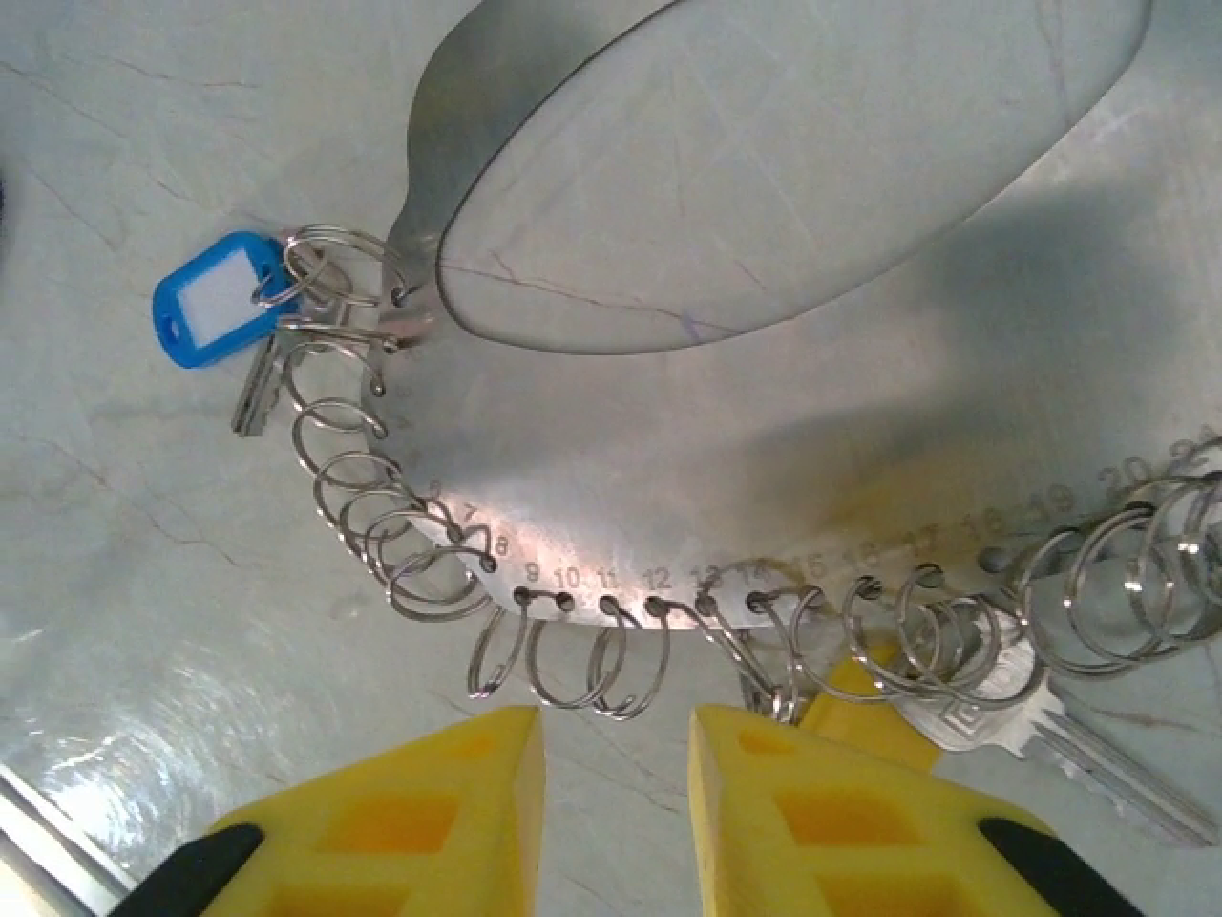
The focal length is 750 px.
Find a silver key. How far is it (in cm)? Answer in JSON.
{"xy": [1041, 723], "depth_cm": 12.1}
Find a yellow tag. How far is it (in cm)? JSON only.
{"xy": [863, 703], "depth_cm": 12.7}
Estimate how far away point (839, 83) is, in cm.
10.9
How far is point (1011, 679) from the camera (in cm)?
12.1
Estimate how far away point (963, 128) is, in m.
0.104
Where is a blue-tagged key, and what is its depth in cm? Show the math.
Pixel: (218, 300)
Edges: (199, 254), (248, 345)
Size in the image = sqrt((248 - 199)^2 + (345 - 254)^2) = 103 px
Real size: about 2.3 cm
Depth = focal length * real size / size in the image = 750 * 2.3 / 103 = 16.7 cm
